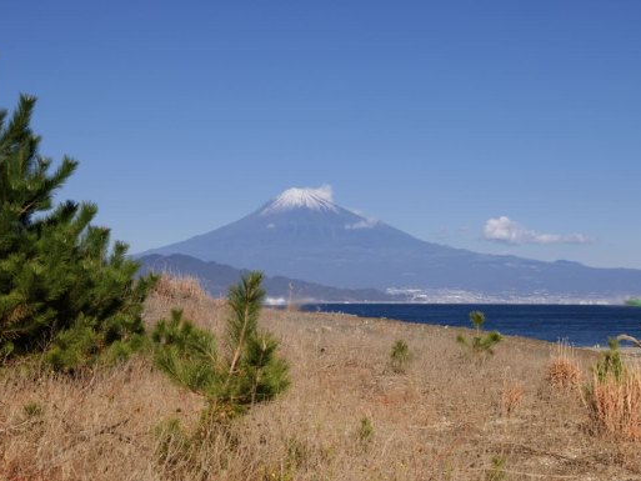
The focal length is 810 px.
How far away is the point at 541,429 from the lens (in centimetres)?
953

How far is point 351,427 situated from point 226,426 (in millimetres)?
2298

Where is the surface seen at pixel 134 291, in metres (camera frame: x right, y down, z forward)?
(-2.55, 0.70, 11.17)

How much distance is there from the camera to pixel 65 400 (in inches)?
288

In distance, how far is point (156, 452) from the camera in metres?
6.00

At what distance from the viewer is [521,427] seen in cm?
968

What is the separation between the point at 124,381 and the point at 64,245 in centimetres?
173

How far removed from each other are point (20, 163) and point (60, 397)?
153 inches

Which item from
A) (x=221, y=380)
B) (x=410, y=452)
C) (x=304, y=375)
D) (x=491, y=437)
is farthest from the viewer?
(x=304, y=375)

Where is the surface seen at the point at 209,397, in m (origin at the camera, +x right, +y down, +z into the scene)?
(-0.81, 1.15, 5.95)

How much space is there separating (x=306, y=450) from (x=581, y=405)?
4.58 meters

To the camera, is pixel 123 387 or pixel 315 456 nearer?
pixel 315 456

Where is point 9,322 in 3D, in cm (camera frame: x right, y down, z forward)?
(-346, 92, 910)

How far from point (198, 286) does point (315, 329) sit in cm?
721

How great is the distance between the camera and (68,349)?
30.9ft

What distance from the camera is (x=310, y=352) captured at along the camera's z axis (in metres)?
16.0

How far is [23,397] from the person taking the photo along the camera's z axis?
7.61m

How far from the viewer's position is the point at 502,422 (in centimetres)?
990

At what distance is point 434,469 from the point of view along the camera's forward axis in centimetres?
681

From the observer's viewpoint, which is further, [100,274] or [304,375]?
[304,375]

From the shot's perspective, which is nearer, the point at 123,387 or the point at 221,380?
the point at 221,380

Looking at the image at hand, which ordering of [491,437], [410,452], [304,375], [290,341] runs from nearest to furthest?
[410,452] → [491,437] → [304,375] → [290,341]

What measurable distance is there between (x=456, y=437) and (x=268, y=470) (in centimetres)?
336
